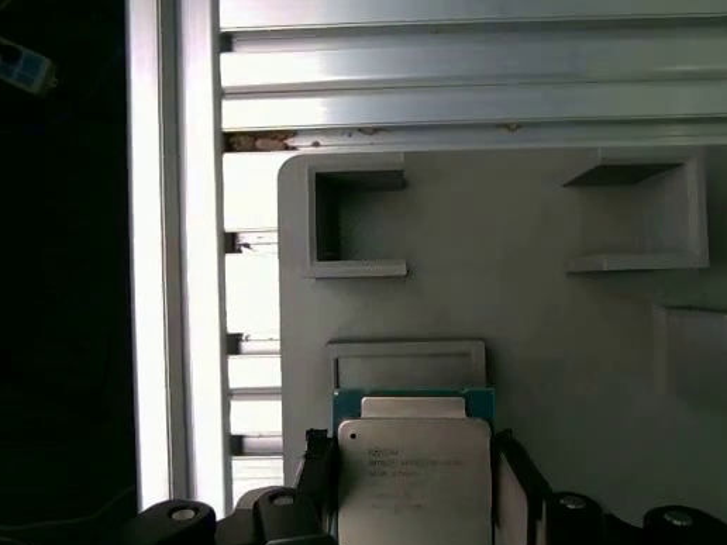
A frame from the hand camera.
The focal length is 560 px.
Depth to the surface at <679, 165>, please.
Around 0.172 m.
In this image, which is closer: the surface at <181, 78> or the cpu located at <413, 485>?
The cpu located at <413, 485>.
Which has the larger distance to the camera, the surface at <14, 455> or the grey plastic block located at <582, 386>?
The surface at <14, 455>.
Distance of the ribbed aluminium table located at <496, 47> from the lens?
Around 0.217 m.
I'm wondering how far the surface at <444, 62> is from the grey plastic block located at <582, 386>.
Around 0.136 m.
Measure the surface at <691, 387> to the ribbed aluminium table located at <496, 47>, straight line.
Around 0.145 m.
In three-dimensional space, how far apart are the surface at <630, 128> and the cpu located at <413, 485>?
Around 0.159 m.
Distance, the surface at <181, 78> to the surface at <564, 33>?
Around 0.153 m.
